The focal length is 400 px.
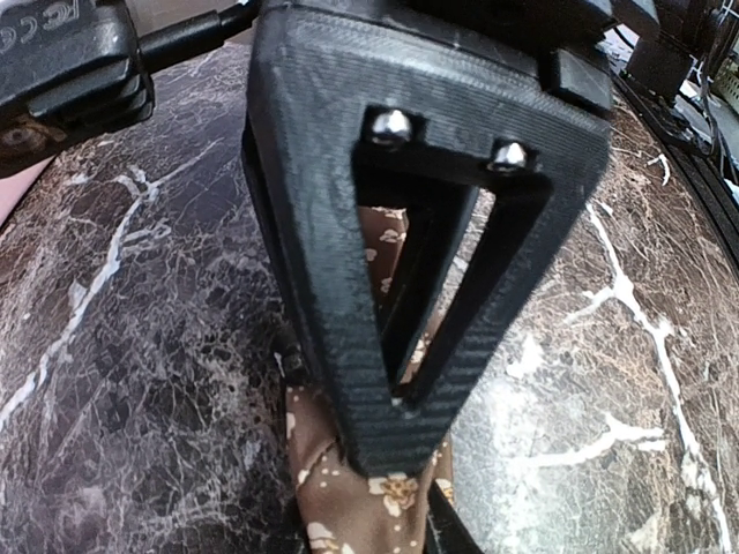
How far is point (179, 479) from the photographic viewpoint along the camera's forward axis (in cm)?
9.3

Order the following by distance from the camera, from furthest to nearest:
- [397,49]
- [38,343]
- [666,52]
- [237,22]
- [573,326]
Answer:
[666,52] → [573,326] → [38,343] → [237,22] → [397,49]

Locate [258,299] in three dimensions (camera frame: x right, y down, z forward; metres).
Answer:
(-0.034, 0.007, 0.131)

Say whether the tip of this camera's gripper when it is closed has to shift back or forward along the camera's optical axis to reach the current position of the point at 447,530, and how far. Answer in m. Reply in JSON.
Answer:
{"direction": "back", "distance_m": 0.030}

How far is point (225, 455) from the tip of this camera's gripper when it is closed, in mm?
41

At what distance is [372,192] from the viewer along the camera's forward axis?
0.088 metres

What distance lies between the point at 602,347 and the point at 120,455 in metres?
0.171

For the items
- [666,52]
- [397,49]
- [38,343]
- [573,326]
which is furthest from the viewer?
[666,52]

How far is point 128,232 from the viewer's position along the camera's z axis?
143 millimetres

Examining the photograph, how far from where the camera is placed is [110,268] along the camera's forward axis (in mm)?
132

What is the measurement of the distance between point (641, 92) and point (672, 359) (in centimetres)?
30.7

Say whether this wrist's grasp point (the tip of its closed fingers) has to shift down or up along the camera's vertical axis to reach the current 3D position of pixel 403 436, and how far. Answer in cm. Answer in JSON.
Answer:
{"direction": "up", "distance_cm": 2.4}

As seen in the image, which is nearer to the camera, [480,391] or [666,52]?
[480,391]

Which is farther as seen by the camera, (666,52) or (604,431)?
(666,52)

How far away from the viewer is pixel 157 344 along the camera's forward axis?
0.117m

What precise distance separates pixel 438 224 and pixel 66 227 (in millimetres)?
157

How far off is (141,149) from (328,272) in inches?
6.70

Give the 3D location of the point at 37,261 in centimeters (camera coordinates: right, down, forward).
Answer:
(-13.6, -0.7, 12.9)

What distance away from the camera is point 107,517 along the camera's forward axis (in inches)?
3.24

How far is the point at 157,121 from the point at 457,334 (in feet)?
0.673

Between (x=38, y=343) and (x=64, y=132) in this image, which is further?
(x=38, y=343)

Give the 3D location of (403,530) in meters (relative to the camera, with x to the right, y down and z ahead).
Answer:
(0.008, 0.047, 0.063)

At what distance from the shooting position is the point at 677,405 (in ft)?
0.390

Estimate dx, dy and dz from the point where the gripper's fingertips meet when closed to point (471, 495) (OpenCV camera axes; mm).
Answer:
(30, 8, 7)

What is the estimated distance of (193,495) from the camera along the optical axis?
0.091 meters

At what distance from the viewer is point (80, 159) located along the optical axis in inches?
6.65

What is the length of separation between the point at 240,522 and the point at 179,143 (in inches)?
6.78
